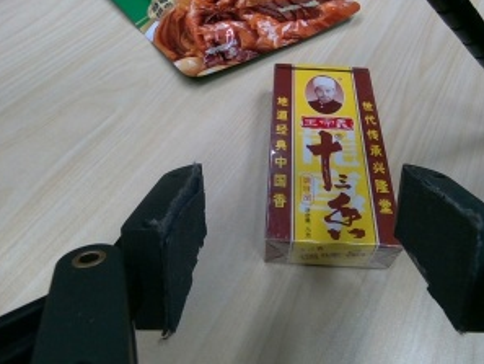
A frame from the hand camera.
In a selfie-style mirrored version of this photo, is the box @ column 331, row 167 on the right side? No.
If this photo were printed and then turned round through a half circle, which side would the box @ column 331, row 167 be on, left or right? Left.
